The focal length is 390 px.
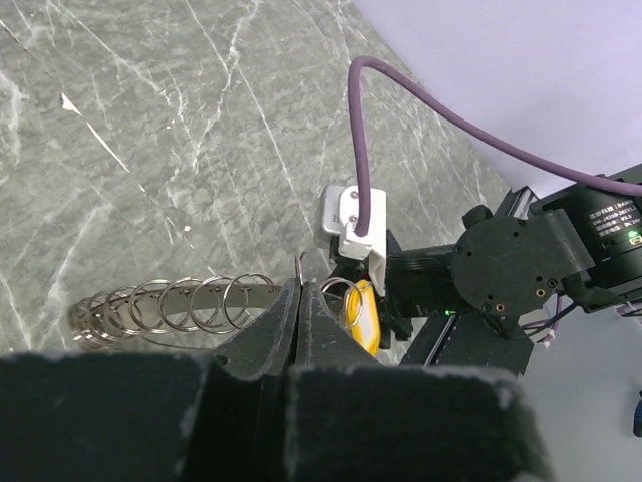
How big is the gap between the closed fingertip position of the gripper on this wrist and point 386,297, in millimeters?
160

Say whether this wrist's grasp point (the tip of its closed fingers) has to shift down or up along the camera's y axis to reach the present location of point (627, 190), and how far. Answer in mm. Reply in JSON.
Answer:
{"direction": "up", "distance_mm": 52}

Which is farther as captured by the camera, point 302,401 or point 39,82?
point 39,82

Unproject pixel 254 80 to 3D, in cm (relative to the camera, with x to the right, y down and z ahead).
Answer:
(-8.7, -21.6, 52.0)

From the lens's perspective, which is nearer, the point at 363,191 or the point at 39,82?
the point at 363,191

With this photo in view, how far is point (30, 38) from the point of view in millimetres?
380

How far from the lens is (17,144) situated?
33.2 centimetres

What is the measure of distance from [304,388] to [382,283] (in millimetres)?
240

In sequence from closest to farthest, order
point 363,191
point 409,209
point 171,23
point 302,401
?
point 302,401 < point 363,191 < point 171,23 < point 409,209

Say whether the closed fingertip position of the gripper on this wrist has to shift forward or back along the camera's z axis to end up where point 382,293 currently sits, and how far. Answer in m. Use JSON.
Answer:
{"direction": "forward", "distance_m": 0.136}

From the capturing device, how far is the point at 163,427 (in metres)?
0.030

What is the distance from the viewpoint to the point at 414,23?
760mm

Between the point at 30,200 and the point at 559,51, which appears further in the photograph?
the point at 559,51

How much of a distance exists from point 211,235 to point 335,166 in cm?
21.3

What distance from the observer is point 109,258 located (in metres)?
0.331

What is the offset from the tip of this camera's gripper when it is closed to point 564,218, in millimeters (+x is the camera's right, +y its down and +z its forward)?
(146, -32, 73)

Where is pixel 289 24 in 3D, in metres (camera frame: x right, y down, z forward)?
(-0.048, -0.347, 0.619)

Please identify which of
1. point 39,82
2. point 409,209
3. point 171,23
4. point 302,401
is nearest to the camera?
point 302,401

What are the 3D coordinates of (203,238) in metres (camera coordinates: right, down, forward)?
(-0.114, -0.005, 0.383)

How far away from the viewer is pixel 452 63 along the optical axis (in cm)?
75.7

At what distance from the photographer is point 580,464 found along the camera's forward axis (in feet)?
1.700

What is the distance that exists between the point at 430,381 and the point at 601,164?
0.853 meters

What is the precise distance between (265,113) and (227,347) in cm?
46.2

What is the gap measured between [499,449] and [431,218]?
583mm

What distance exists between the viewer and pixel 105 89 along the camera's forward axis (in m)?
0.399

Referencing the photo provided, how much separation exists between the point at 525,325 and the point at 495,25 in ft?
1.700

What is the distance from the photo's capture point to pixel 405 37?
0.782m
